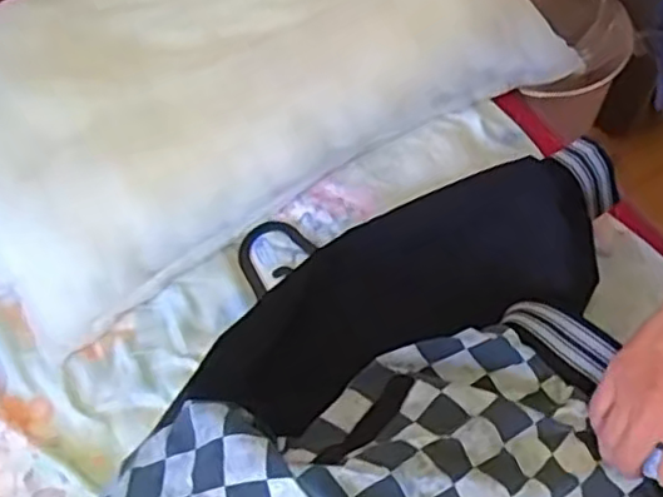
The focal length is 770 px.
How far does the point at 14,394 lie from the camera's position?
25.06 inches

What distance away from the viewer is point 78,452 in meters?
0.62

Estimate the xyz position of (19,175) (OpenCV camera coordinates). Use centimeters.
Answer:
(-26.7, -6.3, 67.1)

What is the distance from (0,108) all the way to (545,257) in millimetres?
490

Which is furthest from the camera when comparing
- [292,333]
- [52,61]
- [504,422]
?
[52,61]

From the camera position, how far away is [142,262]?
2.179 feet

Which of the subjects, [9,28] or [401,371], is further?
[9,28]

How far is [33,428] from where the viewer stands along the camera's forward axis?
2.047 feet

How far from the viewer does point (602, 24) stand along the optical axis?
3.665 feet

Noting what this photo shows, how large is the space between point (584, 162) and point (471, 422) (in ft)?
0.82

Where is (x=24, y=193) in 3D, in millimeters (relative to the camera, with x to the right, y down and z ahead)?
(-261, -47, 667)

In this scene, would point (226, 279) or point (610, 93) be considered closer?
point (226, 279)

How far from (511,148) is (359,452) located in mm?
371

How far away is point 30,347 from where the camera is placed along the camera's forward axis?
0.67 meters

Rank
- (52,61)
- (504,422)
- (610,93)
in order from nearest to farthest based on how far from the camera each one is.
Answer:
(504,422), (52,61), (610,93)

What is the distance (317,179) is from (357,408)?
239 mm

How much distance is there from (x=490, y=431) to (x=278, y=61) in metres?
0.39

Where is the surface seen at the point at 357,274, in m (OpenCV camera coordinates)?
(0.023, 0.022, 0.651)

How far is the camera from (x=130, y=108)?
0.69 meters

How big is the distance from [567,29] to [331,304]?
2.335 feet

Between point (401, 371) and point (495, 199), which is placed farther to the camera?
point (495, 199)

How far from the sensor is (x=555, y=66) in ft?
2.65

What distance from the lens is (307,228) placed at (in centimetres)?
71.0
